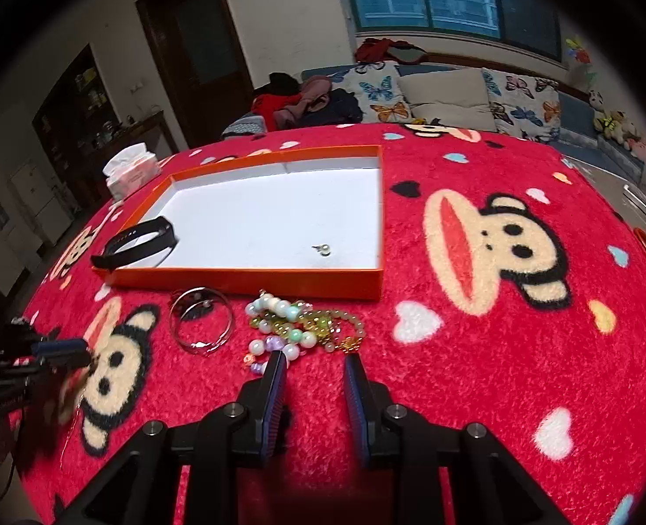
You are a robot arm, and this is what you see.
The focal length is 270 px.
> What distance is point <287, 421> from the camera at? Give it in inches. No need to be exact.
5 inches
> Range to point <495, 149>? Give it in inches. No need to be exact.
12 inches
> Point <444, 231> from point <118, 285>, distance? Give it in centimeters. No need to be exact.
33 centimeters
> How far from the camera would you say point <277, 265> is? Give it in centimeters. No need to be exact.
21 centimeters
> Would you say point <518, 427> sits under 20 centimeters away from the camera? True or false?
true
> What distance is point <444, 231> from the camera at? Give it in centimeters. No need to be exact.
21 centimeters
